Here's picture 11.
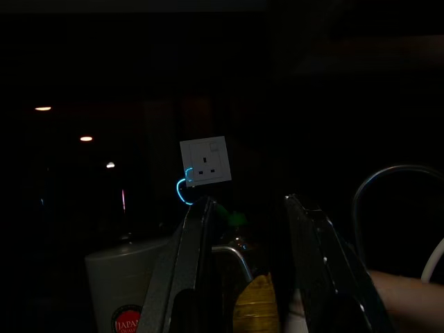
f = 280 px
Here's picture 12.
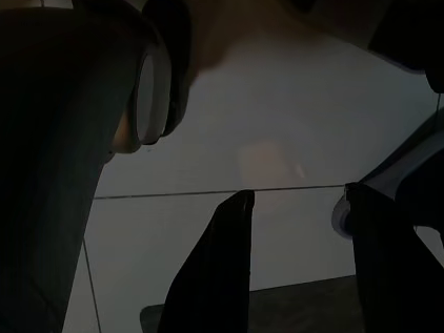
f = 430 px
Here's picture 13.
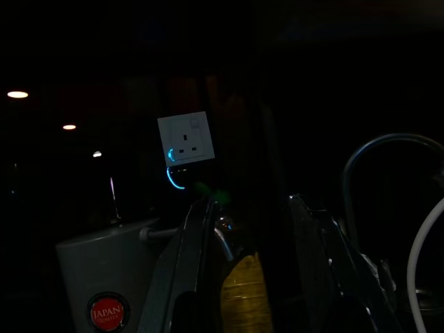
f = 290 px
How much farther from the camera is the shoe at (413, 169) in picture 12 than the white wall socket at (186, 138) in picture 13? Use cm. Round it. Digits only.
14
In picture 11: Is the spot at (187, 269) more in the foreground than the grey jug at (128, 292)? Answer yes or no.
Yes
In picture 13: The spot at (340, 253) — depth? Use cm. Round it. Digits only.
7
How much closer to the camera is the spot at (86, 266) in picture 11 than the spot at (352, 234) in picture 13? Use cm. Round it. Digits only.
9
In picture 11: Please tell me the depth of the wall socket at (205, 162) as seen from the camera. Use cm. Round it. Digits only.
52
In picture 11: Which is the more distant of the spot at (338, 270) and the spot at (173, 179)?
spot at (173, 179)
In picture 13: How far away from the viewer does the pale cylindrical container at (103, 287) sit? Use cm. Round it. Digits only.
33
